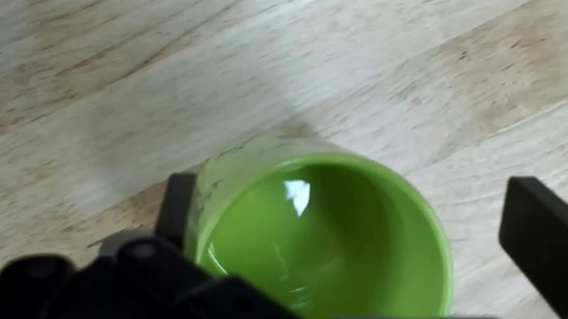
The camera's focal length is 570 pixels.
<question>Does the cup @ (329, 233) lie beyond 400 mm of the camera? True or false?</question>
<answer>False.</answer>
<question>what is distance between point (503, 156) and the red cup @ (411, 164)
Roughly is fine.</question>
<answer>No red cup in view, so I can't say.</answer>
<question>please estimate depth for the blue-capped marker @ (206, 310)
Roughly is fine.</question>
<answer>I can't spot any blue-capped marker.</answer>
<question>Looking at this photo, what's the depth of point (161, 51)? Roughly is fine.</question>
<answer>Depth: 254 mm.</answer>
